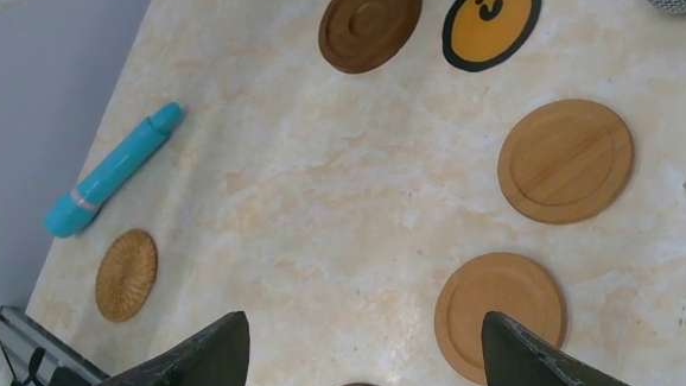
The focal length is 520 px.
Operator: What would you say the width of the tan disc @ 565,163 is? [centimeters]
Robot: roughly 8.9 cm
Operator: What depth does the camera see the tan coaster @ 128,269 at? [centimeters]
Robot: roughly 58.4 cm
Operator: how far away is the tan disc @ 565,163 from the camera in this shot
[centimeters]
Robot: roughly 34.9 cm
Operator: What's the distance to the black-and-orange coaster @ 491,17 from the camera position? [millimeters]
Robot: roughly 417 mm
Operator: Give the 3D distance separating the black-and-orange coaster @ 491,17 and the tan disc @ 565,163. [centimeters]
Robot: roughly 15.2 cm
